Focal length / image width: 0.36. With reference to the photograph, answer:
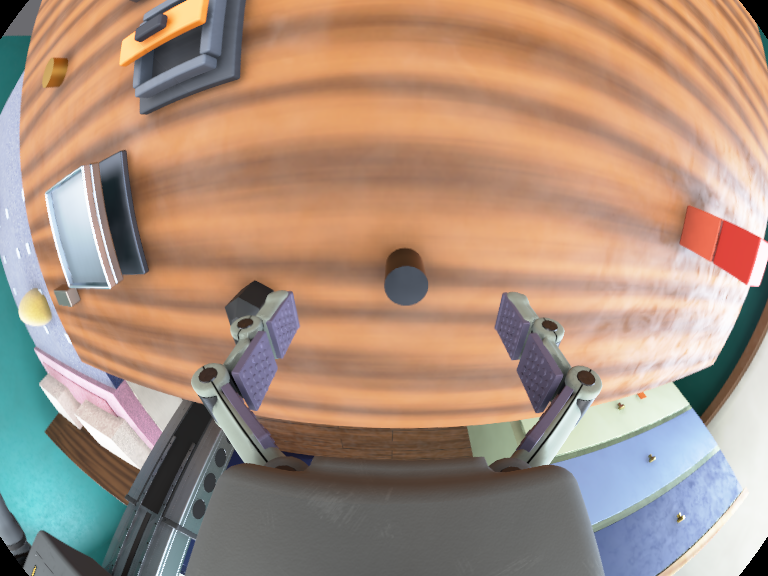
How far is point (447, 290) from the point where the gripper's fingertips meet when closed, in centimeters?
5.7

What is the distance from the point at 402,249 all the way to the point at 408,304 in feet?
0.118

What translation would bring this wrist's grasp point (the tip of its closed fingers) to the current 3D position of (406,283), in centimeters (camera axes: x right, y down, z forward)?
(0.5, -1.4, 0.8)

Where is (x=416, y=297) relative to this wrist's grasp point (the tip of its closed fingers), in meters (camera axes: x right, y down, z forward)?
(0.011, -0.006, 0.012)

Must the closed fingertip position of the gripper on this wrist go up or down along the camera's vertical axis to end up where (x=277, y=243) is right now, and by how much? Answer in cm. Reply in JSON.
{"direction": "up", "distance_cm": 4.0}

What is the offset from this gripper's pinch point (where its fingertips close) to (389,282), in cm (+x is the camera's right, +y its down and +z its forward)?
(-0.4, -1.4, 0.9)

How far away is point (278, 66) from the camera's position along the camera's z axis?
0.119 m

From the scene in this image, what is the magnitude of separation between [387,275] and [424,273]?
0.066 ft

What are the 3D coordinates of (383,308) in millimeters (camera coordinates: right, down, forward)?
(0, 14, 190)

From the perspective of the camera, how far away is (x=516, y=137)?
0.135 meters

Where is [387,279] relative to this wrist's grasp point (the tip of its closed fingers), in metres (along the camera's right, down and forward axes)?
(-0.005, -0.016, 0.008)

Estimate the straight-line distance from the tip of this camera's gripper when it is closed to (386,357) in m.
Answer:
0.083

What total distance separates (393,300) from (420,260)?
3.0 cm

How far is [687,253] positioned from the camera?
154 millimetres

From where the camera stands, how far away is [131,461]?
2.494 feet

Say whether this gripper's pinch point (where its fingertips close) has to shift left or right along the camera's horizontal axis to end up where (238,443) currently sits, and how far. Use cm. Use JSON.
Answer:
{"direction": "left", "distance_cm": 5.1}

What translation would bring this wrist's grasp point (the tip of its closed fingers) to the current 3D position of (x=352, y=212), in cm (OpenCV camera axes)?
(-2.6, -5.6, 2.1)

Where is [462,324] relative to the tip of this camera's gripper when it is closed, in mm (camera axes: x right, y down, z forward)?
(50, 16, 55)

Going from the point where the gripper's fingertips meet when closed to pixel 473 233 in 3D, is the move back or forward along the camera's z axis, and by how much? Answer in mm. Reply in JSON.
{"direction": "forward", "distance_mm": 24}

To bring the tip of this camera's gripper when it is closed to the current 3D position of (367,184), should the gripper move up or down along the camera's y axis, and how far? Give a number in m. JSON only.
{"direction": "up", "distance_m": 0.071}
